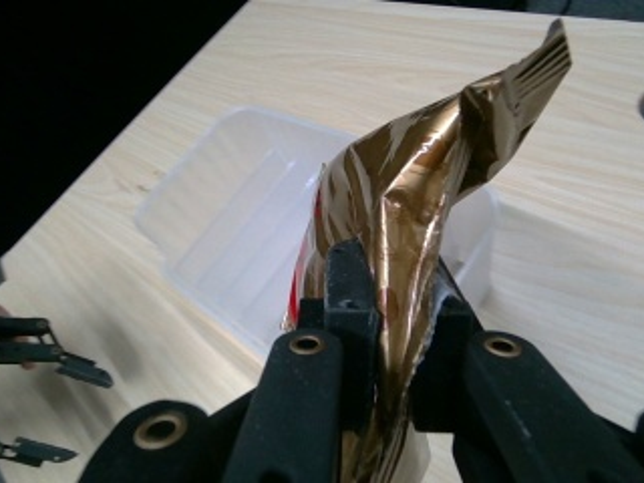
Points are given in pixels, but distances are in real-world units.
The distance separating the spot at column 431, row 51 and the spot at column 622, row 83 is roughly 6.8 inches.
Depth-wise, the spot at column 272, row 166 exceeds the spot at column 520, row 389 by 12.8 inches.
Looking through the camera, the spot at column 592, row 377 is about 9.7 inches away.
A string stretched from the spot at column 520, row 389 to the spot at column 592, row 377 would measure 9.2 inches.
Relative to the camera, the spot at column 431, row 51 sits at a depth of 16.9 inches.
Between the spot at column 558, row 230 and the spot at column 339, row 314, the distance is 10.8 inches.
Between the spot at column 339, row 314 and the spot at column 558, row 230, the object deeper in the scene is the spot at column 558, row 230.
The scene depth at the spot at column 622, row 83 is 13.0 inches.
